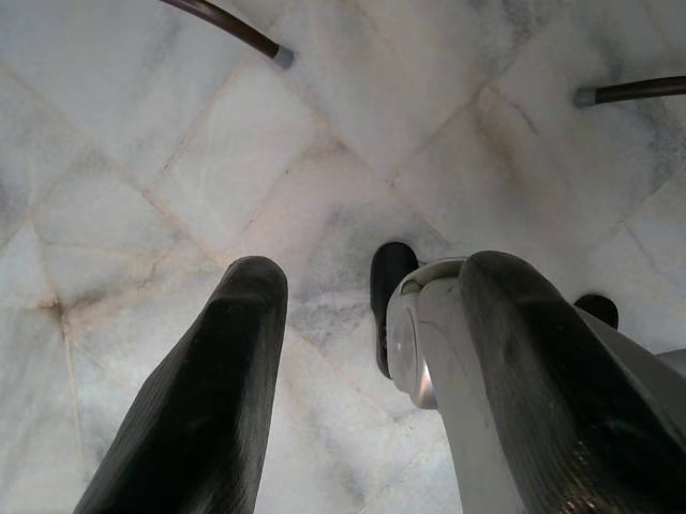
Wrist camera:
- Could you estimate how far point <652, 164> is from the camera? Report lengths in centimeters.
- Around 62.4 cm.
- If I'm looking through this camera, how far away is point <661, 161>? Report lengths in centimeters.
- About 62.4 cm.
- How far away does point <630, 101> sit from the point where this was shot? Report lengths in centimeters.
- About 61.2 cm from the camera.
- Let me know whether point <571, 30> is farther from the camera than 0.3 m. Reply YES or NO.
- YES
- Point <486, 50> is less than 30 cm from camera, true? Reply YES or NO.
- NO
